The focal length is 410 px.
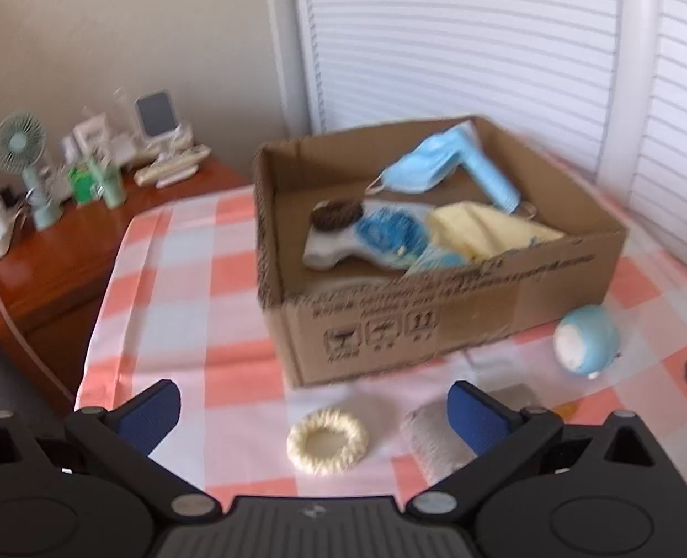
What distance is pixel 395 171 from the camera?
0.40 meters

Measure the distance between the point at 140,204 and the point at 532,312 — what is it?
587 mm

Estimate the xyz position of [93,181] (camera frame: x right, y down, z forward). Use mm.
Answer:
(-432, -174, 610)

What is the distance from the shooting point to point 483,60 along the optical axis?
55.2 centimetres

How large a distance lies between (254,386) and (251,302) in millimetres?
85

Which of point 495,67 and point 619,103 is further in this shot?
point 495,67

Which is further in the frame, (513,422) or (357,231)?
(357,231)

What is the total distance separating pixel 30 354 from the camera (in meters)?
0.47

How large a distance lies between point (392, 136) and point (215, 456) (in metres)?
0.35

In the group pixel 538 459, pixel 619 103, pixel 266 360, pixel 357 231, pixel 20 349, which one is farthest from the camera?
pixel 20 349

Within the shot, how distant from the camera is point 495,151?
41.4 centimetres

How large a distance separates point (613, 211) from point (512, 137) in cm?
15.7

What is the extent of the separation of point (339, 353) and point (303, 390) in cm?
4.1

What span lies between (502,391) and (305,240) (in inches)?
8.26

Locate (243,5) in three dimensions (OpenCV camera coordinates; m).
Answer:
(-0.222, -0.645, 0.793)

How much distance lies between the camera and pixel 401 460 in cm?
22.2

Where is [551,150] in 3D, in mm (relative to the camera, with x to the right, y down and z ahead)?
(310, -190, 535)

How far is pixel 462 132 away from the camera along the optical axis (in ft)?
1.15

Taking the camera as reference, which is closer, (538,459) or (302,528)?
(302,528)

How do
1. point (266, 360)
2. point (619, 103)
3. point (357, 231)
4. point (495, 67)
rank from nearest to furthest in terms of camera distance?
1. point (266, 360)
2. point (357, 231)
3. point (619, 103)
4. point (495, 67)

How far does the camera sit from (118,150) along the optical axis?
70.1 cm

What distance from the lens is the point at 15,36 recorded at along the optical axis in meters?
0.51

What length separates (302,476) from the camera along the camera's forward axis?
219 millimetres
